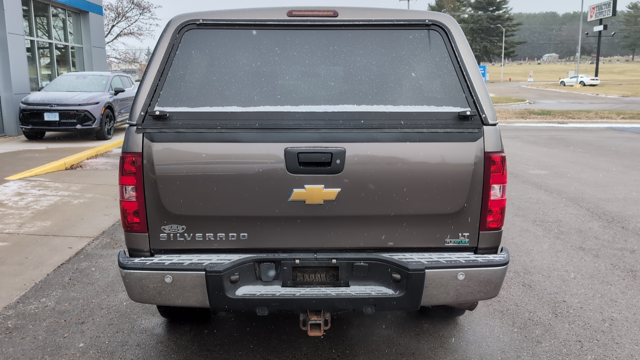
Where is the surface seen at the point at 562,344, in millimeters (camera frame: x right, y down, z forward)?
(1563, 1064, 3384)

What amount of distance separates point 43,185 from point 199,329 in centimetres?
571

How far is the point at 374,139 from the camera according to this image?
266 centimetres

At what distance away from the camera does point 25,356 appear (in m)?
3.24

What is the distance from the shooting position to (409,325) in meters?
3.66

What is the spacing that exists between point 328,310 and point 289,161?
79 centimetres

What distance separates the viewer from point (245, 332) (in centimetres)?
355

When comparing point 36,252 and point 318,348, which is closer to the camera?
point 318,348

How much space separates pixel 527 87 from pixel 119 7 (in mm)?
46664

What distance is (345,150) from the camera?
104 inches

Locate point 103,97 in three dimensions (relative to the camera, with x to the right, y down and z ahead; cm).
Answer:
(-537, -204, 1301)

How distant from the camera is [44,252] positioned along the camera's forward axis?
5.13m

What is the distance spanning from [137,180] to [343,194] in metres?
1.05

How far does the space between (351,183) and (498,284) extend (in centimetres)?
95

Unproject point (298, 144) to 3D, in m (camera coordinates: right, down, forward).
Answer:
(-0.11, -0.18, 2.64)

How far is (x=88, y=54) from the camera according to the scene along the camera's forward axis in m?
18.5

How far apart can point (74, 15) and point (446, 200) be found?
1851cm

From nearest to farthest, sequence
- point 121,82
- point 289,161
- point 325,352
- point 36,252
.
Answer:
point 289,161 → point 325,352 → point 36,252 → point 121,82

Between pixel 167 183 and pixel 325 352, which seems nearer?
pixel 167 183

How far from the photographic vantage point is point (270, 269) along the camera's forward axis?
2759 mm

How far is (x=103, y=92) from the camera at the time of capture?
13.3m

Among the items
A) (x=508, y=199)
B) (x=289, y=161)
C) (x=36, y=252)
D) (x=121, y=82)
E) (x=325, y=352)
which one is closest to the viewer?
(x=289, y=161)
